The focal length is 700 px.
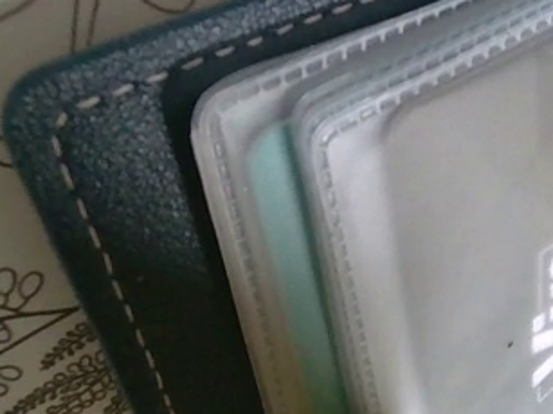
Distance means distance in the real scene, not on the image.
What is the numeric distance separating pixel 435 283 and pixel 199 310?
26mm

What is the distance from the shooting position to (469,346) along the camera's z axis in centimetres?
8.4

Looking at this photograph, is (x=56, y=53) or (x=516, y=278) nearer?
(x=56, y=53)

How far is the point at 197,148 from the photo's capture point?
6.3cm

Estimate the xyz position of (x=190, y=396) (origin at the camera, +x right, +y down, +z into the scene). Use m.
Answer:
(-0.009, 0.021, 0.076)

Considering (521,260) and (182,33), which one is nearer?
(182,33)

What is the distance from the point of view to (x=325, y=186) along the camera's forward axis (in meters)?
0.062

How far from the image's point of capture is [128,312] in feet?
0.228

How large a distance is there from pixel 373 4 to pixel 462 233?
0.026 metres

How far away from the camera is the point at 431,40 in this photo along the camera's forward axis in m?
0.065

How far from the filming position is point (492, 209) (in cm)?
7.6

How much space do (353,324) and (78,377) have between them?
0.095 feet

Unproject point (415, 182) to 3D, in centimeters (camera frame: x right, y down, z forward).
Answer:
(1.4, -0.2, 6.8)

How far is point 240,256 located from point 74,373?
0.023 meters

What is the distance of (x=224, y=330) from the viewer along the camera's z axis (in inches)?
2.91

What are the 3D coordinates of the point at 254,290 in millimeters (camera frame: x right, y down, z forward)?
(-2, 8, 68)

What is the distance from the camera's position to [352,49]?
0.065 meters

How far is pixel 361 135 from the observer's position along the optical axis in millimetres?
61

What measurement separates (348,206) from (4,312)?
33 millimetres

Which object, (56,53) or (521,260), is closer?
(56,53)
